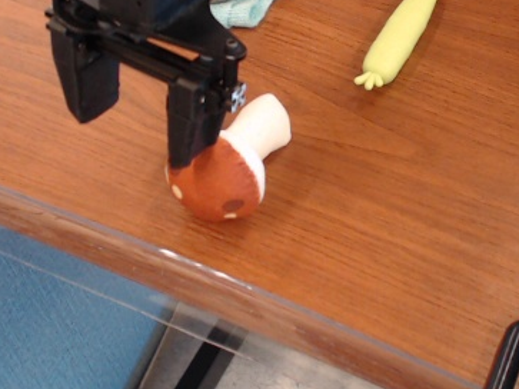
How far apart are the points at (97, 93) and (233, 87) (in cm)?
8.5
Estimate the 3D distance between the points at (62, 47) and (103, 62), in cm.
2.5
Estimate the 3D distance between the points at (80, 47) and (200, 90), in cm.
6.5
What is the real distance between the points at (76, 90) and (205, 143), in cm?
6.2
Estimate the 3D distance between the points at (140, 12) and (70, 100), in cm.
7.4
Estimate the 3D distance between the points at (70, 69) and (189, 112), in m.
0.066
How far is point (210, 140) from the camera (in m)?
0.394
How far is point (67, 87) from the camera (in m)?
0.392
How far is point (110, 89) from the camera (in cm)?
41.3
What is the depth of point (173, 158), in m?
0.379
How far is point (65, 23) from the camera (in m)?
0.375
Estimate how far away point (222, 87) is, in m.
0.356
